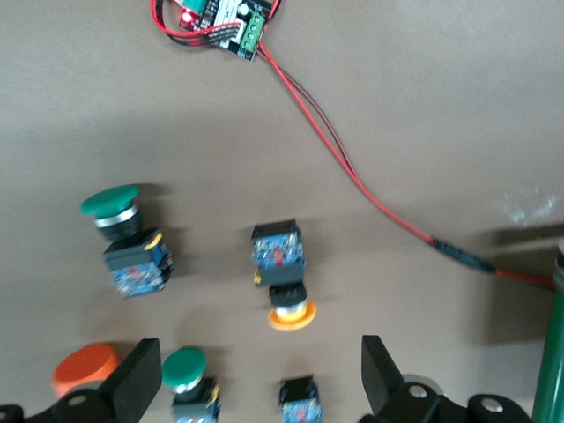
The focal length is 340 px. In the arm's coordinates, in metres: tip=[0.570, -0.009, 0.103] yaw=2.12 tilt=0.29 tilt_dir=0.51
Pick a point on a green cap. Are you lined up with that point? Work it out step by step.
Green cap: at (112, 202)
Spot straight below the gripper: (271, 257)
Gap right in the image: about -0.106 m
Gap up in the image: about 0.044 m
Image right, in the arm's axes = (cos(yaw), sin(yaw)) = (cos(2.12), sin(2.12)) = (-0.522, 0.853)
Image up, in the arm's axes = (-sin(yaw), cos(yaw)) = (-0.853, -0.522)
Move = gap right * image right + gap up * image up = -0.106 * (-0.522, 0.853) + 0.044 * (-0.853, -0.522) = (0.018, -0.113) m
Goal = tip + move = (0.570, -0.009) + (0.018, -0.113) = (0.588, -0.122) m
Distance to move = sqrt(0.018^2 + (-0.113)^2) = 0.114 m
Lined up (within 0.02 m)? 0.114 >= 0.02, so no
